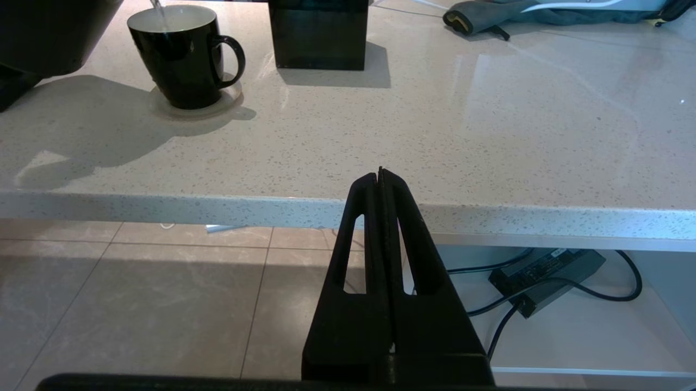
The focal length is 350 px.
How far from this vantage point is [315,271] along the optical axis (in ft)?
4.094

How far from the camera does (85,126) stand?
38.1 centimetres

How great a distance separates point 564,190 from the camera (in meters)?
0.333

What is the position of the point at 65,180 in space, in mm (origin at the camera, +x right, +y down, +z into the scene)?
(-259, -15, 315)

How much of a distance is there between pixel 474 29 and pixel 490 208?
1.371 feet

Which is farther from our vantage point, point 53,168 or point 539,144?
point 539,144

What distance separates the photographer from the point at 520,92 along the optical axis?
467 millimetres

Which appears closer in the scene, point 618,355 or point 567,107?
point 567,107

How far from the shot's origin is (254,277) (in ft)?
4.019

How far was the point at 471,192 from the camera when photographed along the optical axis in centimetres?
32.6

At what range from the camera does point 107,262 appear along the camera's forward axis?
125.8 cm

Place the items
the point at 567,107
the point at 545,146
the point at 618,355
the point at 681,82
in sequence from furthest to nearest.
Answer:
the point at 618,355
the point at 681,82
the point at 567,107
the point at 545,146

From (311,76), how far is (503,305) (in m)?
0.529

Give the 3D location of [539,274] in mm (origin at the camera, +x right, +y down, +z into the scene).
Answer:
(356, 146, 657)

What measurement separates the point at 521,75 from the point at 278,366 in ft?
3.144

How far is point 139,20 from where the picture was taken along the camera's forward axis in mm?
363

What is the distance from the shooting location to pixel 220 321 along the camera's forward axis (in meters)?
1.106

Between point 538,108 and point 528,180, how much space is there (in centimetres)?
15.2

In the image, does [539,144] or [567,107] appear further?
[567,107]

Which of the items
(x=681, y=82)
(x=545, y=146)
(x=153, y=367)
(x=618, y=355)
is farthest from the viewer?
(x=153, y=367)

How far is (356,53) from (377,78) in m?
0.044

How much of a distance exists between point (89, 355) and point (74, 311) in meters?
0.180

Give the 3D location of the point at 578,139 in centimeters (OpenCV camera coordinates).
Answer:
(26.0, -6.6, 39.5)
